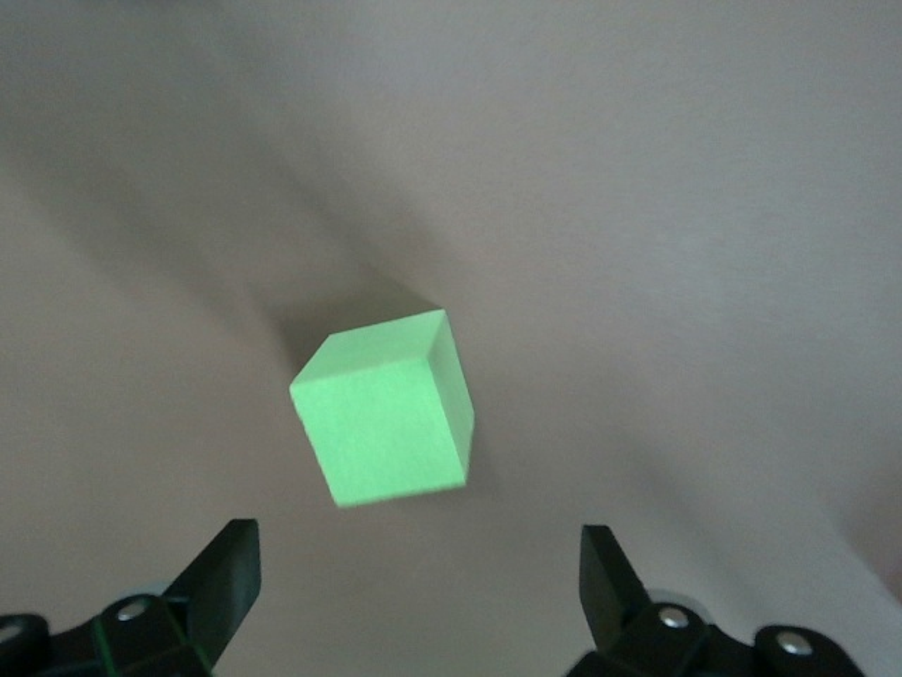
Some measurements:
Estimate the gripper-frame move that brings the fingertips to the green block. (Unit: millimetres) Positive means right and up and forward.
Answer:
-16, 36, 40
